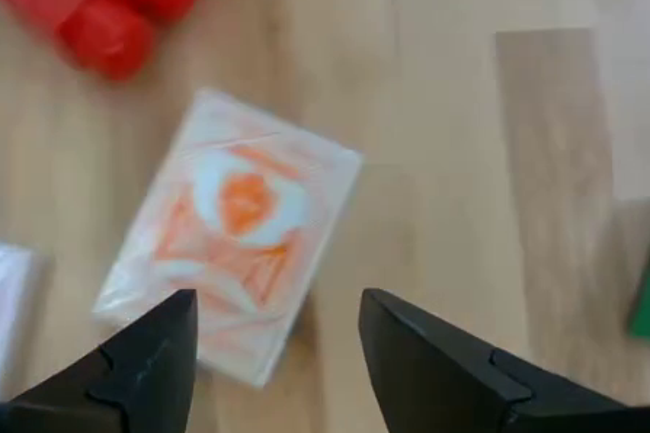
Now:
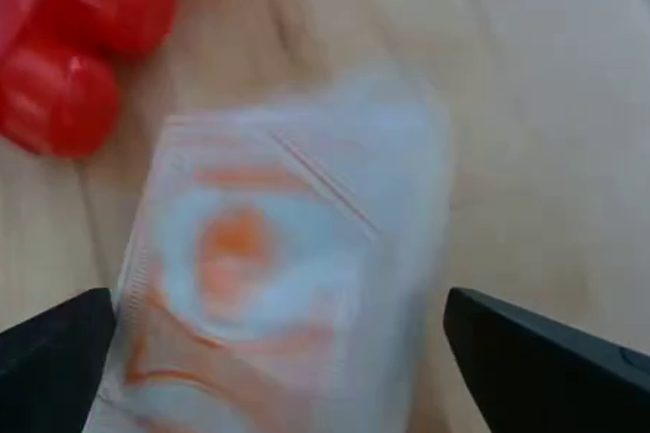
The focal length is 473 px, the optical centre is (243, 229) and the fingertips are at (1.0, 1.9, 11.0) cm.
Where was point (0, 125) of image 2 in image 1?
[74, 47]
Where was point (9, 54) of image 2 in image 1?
[87, 0]
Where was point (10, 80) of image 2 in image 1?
[85, 19]
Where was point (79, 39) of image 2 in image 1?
[133, 0]
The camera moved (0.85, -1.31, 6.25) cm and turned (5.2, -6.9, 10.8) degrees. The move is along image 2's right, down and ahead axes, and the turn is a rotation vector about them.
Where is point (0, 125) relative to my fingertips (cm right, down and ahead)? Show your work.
Same point in image 1: (74, 47)
Lens distortion: small
Without the rotation = (74, 47) rotated by (-5.2, 6.9, -10.8) degrees = (114, 127)
Shift in x = 114 - 0 = 114 px
Pixels from centre = 114 - 243 = -129 px
Depth = (focal length * move right - pixels from centre * move ahead) / shift = (473 * 0.85 - (-129) * 6.25) / 114 = (402.05 - (-806.25)) / 114 = 1208.3 / 114 = 10.6 cm
Right of the camera = (x - centre x) * depth / focal length = (0 - 243) * 10.6 / 473 = -5.4 cm
Down from the camera = (y - centre y) * depth / focal length = (125 - 229) * 10.6 / 473 = -2.3 cm
From the fingertips = (right, down, depth) - fingertips = (-5.4, -2.3, 10.6) - (1.0, 1.9, 11.0) = (-6.4, -4.2, -0.4) cm
Between the fingers? no
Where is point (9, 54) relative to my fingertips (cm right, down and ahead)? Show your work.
Same point in image 1: (87, 0)
Lens distortion: small
Without the rotation = (87, 0) rotated by (-5.2, 6.9, -10.8) degrees = (119, 83)
Shift in x = 119 - 9 = 110 px
Pixels from centre = 119 - 243 = -124 px
Depth = (focal length * move right - pixels from centre * move ahead) / shift = (473 * 0.85 - (-124) * 6.25) / 110 = (402.05 - (-775)) / 110 = 1177.05 / 110 = 10.7 cm
Right of the camera = (x - centre x) * depth / focal length = (9 - 243) * 10.7 / 473 = -5.3 cm
Down from the camera = (y - centre y) * depth / focal length = (54 - 229) * 10.7 / 473 = -4.0 cm
From the fingertips = (right, down, depth) - fingertips = (-5.3, -4.0, 10.7) - (1.0, 1.9, 11.0) = (-6.3, -5.9, -0.3) cm
Between the fingers? no
